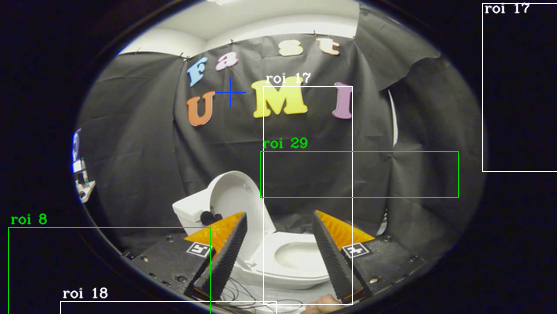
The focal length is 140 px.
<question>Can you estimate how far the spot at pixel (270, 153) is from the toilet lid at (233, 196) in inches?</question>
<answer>23.5 inches</answer>
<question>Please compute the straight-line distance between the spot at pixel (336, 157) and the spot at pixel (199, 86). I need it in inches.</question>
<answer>57.6 inches</answer>
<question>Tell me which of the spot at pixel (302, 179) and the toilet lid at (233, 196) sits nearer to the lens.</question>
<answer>The toilet lid at (233, 196)</answer>
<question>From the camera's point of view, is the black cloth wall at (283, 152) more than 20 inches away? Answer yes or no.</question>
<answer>Yes</answer>
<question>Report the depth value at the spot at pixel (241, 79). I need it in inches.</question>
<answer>37.4 inches</answer>
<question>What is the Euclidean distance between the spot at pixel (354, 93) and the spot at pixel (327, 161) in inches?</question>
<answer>25.3 inches</answer>
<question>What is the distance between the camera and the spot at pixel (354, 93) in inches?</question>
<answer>33.2 inches</answer>
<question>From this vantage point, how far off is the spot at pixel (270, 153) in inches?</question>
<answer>42.1 inches</answer>
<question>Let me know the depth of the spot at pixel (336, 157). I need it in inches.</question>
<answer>39.7 inches</answer>
